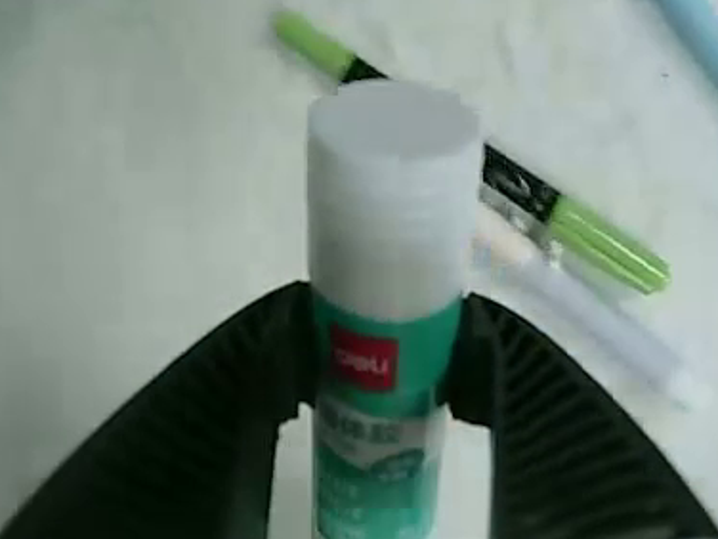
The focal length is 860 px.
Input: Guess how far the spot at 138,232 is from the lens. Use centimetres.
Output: Roughly 27.2 cm.
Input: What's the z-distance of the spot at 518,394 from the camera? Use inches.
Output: Roughly 4.6 in.
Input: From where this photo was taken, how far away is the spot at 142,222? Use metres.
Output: Roughly 0.271 m.
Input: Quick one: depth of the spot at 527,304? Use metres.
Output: Roughly 0.258 m.
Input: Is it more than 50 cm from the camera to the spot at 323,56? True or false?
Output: False.
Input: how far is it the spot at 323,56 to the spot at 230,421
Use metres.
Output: Roughly 0.163 m.
